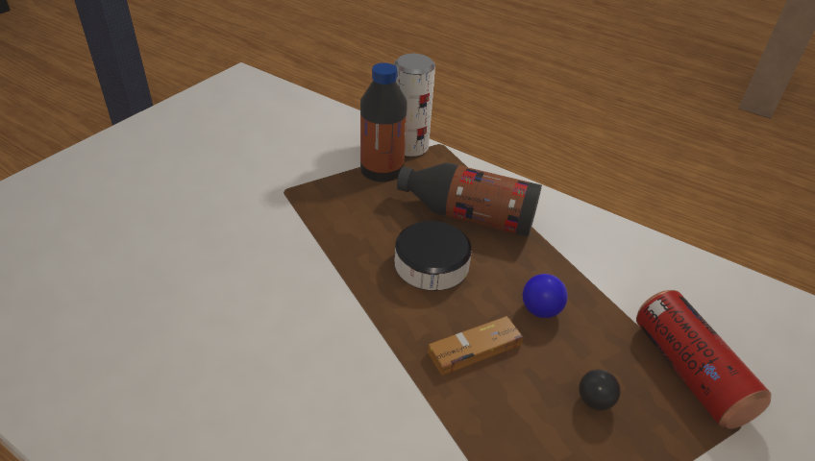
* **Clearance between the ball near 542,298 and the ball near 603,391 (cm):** 7.5 cm
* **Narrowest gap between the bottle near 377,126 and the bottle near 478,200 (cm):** 2.8 cm
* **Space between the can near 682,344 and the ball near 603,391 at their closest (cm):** 6.5 cm
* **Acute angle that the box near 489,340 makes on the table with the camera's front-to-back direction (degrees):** 62°
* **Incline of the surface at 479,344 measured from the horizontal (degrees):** 0°
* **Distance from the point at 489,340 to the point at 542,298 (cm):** 7.0 cm
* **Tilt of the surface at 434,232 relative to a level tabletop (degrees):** 0°
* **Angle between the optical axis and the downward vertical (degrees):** 49°
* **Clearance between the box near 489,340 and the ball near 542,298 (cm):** 2.4 cm
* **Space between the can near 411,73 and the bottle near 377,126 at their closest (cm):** 0.8 cm
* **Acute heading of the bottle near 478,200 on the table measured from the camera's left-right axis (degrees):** 19°
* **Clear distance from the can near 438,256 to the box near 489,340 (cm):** 6.5 cm
